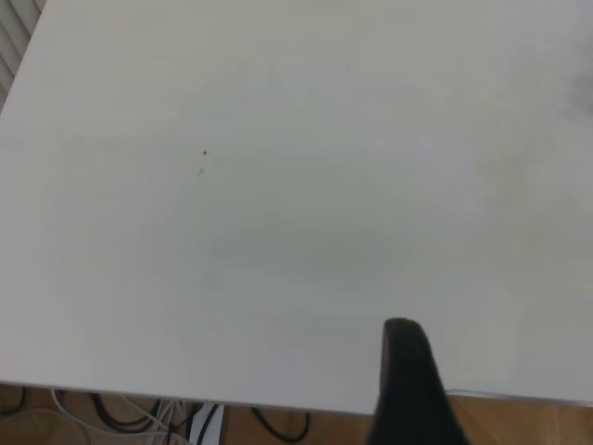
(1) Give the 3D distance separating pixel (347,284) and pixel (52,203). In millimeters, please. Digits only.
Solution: 298
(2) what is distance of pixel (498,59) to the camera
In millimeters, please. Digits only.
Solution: 614
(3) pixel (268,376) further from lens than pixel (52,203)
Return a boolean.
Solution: false
